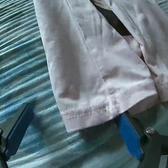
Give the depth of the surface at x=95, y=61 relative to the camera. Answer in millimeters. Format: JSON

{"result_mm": 108}

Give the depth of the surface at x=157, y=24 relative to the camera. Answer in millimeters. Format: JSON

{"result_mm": 134}

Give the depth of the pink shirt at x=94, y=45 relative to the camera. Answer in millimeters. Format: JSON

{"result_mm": 112}

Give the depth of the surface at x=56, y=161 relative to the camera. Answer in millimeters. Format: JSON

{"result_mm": 94}

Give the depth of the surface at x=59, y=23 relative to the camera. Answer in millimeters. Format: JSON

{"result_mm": 119}

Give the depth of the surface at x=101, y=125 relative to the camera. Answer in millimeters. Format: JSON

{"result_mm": 108}

